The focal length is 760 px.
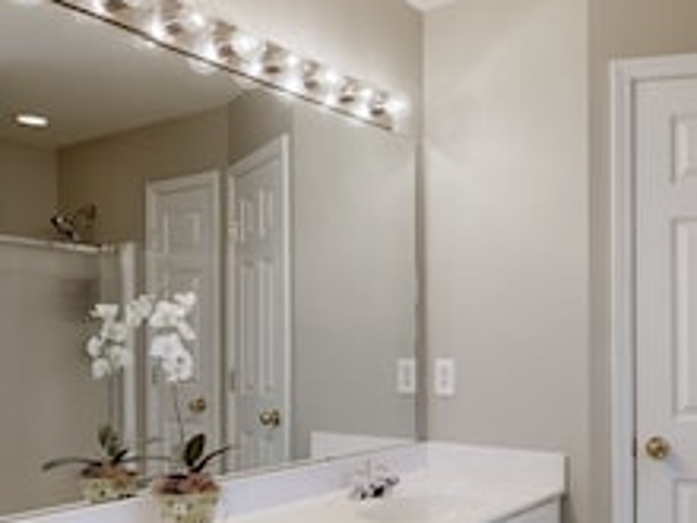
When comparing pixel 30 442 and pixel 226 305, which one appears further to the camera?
pixel 226 305

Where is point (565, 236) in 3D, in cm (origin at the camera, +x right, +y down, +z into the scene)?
(69, -7, 233)

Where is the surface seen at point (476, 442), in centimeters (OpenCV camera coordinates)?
(44, 61, 247)

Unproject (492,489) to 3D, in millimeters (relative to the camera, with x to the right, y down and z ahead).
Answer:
(467, 726, 2301)

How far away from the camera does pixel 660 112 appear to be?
2255 mm

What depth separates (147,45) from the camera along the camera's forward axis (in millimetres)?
1976

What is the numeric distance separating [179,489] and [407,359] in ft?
3.53

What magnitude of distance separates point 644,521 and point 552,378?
52 centimetres

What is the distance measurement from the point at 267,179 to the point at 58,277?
69 centimetres

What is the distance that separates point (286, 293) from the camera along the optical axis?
2.31 metres

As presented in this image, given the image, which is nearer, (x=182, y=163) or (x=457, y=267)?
(x=182, y=163)

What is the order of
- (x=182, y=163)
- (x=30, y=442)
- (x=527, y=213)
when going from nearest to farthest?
(x=30, y=442) → (x=182, y=163) → (x=527, y=213)

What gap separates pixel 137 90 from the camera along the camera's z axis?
1962mm

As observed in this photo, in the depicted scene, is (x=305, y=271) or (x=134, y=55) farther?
(x=305, y=271)

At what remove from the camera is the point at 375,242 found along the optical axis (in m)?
2.58

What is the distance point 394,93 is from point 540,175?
591 millimetres

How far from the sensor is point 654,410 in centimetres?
219

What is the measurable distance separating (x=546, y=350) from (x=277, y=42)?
1217 millimetres

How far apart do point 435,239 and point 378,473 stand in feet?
2.73

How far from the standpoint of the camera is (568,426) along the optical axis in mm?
2271

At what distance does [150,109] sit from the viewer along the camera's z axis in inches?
78.1

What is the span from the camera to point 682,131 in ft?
7.30

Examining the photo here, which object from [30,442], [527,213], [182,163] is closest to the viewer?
[30,442]
